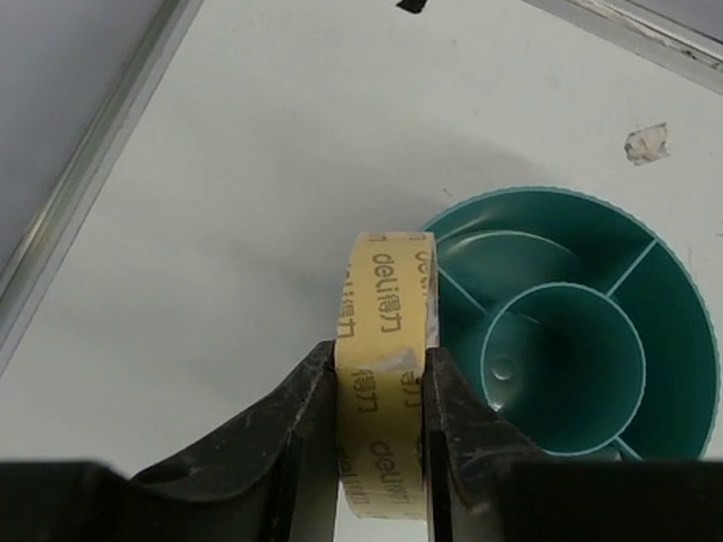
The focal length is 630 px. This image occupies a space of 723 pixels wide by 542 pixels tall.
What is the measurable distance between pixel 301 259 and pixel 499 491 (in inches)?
12.28

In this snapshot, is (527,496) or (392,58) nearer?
(527,496)

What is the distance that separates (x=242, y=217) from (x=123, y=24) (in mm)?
139

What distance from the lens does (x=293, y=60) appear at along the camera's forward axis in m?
0.366

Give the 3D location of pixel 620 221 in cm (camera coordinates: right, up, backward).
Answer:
(11.0, 2.1, -26.2)

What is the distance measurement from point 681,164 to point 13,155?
14.58 inches

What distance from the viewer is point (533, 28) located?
1.222 ft

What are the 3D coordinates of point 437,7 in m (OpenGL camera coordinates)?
(0.045, 0.155, -0.373)

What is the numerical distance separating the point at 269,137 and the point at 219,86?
41 mm

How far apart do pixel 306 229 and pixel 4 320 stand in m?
0.171

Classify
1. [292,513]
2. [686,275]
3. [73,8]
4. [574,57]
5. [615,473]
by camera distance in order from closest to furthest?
1. [615,473]
2. [292,513]
3. [686,275]
4. [73,8]
5. [574,57]

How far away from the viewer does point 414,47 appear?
1.210 feet

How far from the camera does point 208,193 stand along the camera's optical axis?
13.88 inches

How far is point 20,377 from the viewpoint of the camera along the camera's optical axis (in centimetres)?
33.5

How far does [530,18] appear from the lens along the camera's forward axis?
0.373 metres

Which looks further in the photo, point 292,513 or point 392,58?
point 392,58

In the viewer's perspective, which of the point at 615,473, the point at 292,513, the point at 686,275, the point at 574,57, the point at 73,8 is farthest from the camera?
the point at 574,57

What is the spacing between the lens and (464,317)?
0.251 metres

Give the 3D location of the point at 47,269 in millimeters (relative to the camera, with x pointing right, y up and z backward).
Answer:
(-168, 1, -350)

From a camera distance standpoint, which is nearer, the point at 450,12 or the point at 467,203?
the point at 467,203

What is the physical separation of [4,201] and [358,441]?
0.297 m

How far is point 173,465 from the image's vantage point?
0.266 ft

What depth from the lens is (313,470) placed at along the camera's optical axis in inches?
4.12
